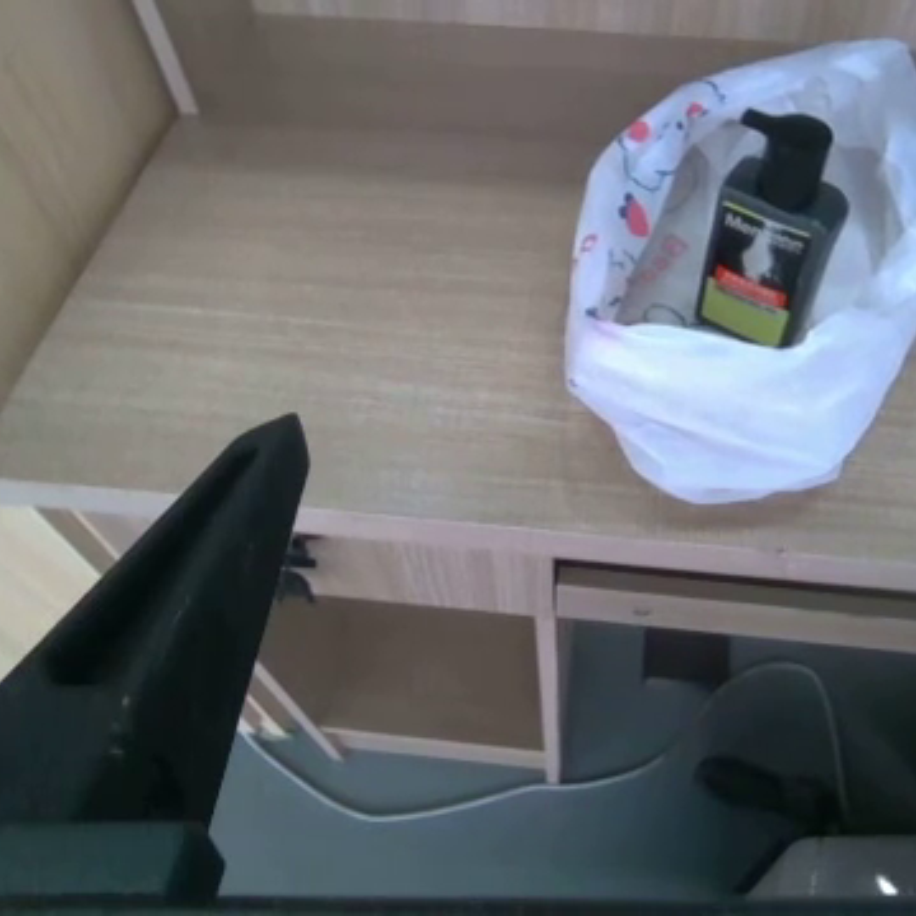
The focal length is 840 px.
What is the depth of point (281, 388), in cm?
48.5
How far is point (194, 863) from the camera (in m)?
0.07
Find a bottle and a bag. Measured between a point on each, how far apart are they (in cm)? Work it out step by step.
Bottle: at (784, 212), depth ≈ 42.8 cm
Bag: at (739, 418), depth ≈ 40.1 cm
Offset in the image plane ≈ 11.1 cm
Depth offset = 42.8 − 40.1 = 2.7 cm
Distance = √(offset in the image plane² + depth offset²) = √(11.1² + 2.7²) = 11.4 cm
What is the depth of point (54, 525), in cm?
58.6
